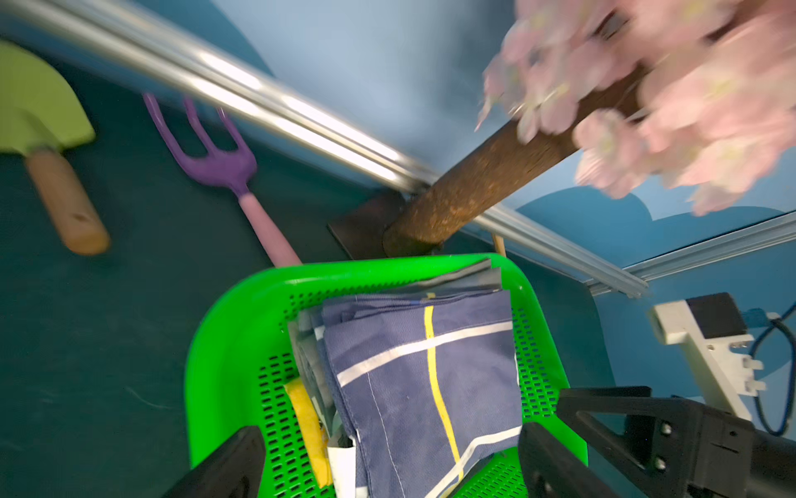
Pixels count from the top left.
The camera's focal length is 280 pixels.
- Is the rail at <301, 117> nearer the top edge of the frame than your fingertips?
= Yes
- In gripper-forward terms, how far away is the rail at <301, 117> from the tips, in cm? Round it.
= 24
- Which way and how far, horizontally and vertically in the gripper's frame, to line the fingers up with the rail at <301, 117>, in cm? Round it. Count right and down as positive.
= [-9, -8]
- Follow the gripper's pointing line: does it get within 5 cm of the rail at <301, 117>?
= No
